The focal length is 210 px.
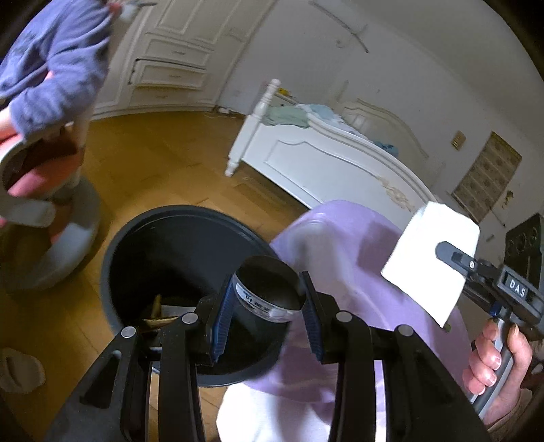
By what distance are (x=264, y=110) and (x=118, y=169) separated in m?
0.89

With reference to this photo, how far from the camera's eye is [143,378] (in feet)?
0.18

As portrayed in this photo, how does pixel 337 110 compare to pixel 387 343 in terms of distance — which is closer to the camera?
pixel 387 343

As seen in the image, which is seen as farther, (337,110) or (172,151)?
(337,110)

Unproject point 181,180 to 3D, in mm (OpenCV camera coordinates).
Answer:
(-484, -263, 1099)

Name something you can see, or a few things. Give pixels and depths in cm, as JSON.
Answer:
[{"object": "dark cup", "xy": [266, 293], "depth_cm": 10.1}]

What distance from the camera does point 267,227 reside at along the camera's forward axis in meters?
1.17

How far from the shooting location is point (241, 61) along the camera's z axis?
201.4cm

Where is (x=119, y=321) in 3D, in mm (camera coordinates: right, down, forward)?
(-153, 98, 162)

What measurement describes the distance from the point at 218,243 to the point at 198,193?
31.36 inches

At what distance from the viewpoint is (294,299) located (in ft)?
0.33

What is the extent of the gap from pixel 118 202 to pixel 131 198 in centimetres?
7.2

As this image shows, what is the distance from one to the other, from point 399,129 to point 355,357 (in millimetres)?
3295

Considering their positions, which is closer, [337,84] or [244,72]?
[244,72]

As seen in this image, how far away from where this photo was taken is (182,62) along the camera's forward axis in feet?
4.57

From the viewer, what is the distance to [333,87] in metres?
2.49

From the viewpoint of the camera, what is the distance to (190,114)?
1.94 m

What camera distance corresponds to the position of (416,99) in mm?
2031
